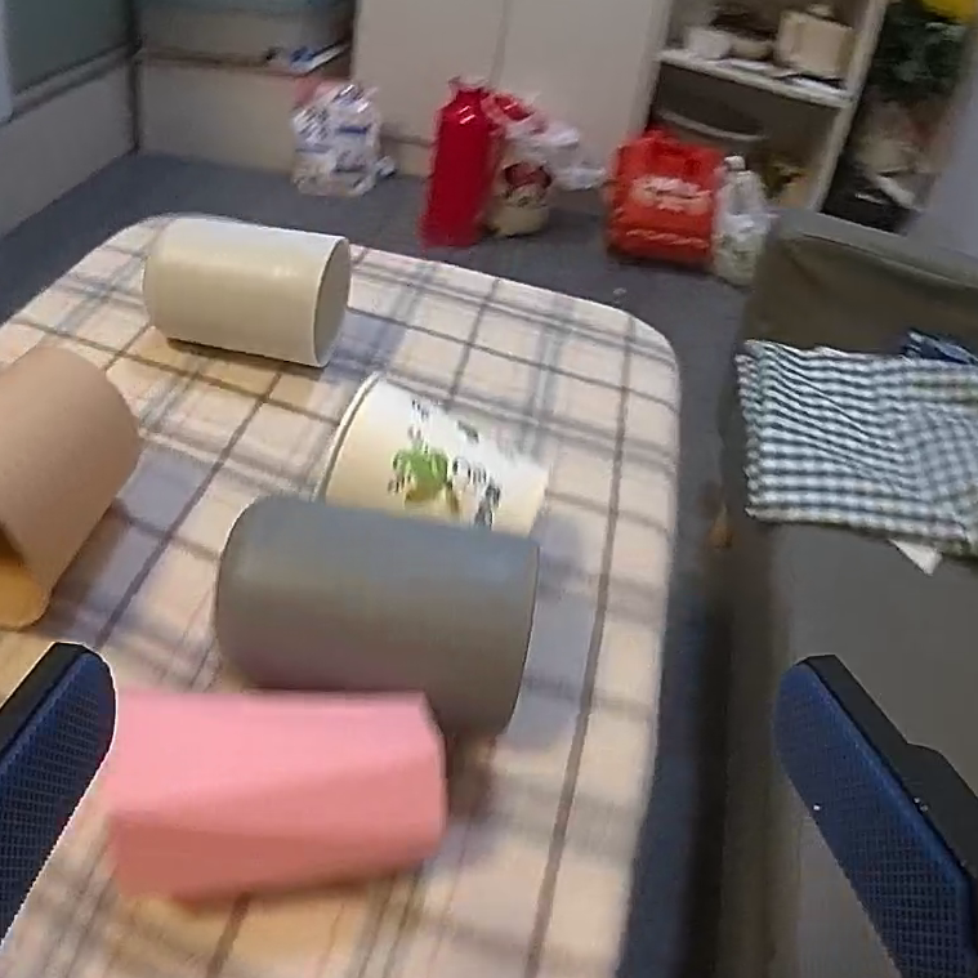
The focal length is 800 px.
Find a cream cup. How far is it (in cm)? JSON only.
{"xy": [246, 289], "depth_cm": 39.2}
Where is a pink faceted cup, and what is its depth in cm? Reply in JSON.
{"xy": [276, 791], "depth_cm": 19.5}
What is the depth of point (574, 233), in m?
1.814
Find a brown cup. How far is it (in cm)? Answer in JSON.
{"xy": [12, 482], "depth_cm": 24.5}
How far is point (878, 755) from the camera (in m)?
0.077
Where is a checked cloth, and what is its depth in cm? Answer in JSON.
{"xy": [952, 450], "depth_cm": 71.2}
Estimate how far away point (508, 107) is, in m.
1.501
